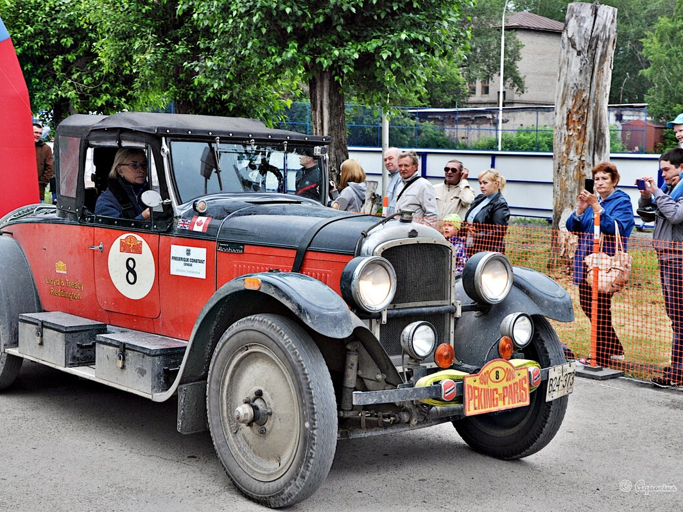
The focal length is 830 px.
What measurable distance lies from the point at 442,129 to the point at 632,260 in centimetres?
2846

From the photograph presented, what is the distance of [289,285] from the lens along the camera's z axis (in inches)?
169

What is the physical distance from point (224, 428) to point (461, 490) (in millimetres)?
1363

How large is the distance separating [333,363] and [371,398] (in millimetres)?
560

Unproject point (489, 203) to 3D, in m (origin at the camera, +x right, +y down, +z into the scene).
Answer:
(1.50, -0.53, 8.44)

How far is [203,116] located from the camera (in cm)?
599

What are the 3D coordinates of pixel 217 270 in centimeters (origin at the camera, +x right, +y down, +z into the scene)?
(-78, 9, 519)

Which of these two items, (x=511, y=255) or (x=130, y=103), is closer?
(x=511, y=255)

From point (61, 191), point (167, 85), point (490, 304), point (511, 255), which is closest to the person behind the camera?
point (490, 304)

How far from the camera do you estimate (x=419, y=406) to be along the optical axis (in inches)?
179

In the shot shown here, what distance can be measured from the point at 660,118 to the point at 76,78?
142 ft

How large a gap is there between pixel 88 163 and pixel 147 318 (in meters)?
1.29

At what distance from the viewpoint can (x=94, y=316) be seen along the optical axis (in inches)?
239

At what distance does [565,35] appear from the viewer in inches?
458

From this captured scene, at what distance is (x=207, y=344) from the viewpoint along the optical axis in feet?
16.0

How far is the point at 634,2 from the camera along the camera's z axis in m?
70.7

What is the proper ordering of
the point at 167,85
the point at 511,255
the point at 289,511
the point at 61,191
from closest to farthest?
the point at 289,511, the point at 61,191, the point at 511,255, the point at 167,85

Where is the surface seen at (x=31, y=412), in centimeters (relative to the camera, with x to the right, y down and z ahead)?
(-228, 115, 604)

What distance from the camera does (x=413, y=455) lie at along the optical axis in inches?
207

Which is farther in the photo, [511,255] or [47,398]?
[511,255]

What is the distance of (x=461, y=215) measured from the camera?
927 cm

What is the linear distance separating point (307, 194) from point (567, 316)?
212 cm

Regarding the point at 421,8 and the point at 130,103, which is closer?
the point at 421,8
